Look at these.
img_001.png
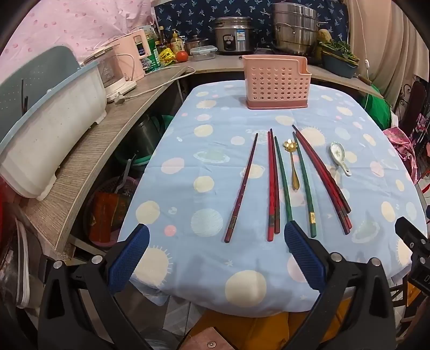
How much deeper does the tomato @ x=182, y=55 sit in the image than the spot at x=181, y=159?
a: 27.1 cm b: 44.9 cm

b

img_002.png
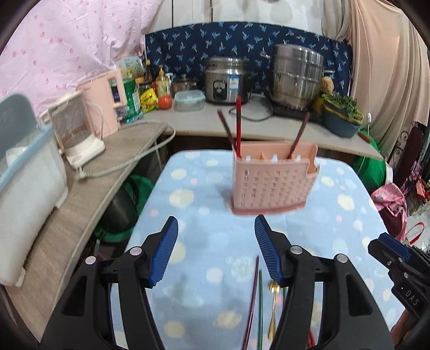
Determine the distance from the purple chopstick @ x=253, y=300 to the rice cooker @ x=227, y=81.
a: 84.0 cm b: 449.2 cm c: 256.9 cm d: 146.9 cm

a

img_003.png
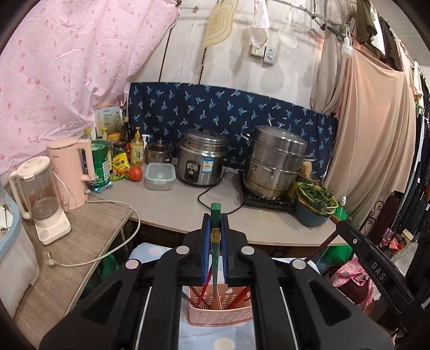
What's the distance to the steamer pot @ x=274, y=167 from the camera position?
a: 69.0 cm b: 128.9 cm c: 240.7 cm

a

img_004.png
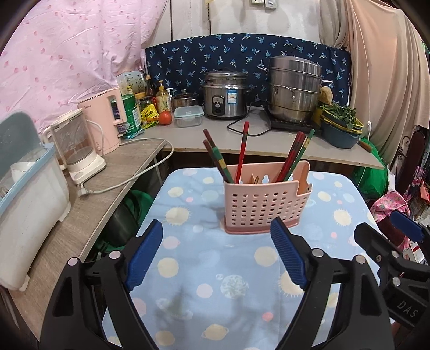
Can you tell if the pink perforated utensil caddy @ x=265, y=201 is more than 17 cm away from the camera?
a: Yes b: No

a

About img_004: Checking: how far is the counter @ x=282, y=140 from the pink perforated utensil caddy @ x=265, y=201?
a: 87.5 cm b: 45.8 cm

b

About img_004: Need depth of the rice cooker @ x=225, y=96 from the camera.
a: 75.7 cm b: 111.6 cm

a

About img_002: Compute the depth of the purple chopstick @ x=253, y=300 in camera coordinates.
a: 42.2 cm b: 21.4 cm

b

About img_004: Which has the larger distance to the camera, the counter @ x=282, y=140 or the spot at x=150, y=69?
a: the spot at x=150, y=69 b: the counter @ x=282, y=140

a

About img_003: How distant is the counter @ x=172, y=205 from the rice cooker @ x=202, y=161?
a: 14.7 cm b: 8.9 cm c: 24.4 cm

c

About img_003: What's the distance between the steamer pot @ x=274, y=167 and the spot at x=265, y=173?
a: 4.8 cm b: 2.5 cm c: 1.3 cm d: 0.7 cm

a

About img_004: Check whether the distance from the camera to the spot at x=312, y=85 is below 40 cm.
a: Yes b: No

b

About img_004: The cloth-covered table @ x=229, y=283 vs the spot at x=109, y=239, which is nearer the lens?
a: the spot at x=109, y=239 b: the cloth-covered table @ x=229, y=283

b

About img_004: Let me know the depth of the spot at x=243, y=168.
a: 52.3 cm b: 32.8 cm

b

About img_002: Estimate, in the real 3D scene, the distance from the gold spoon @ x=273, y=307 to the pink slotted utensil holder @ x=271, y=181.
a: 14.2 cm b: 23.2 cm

b

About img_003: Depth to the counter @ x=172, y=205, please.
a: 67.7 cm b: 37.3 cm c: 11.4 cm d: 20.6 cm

a

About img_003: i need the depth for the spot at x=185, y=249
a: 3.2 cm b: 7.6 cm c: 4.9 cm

b

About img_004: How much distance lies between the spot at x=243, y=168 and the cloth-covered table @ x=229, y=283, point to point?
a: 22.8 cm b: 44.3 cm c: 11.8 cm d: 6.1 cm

a

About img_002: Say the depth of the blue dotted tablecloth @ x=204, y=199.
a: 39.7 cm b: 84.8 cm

a

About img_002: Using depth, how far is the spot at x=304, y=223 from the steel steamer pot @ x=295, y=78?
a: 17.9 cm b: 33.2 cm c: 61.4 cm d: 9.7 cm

c

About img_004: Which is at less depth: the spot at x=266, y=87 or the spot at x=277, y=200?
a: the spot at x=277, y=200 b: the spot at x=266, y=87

a

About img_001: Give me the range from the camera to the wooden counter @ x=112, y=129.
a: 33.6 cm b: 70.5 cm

a

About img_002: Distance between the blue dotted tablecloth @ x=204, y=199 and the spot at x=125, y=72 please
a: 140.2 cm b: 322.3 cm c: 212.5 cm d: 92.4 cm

d

